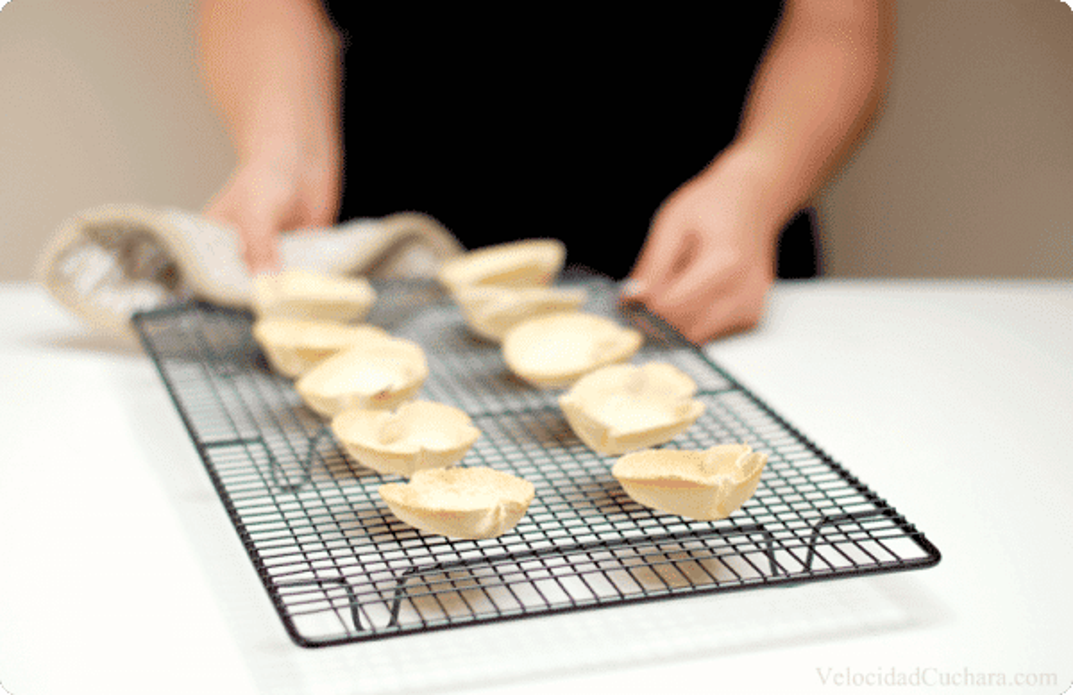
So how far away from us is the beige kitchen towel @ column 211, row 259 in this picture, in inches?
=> 40.6 in.
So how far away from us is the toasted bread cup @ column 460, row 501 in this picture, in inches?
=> 29.5 in.
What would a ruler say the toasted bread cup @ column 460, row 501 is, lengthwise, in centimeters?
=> 6.6 cm.
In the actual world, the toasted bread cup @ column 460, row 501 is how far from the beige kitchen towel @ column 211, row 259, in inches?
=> 13.8 in.
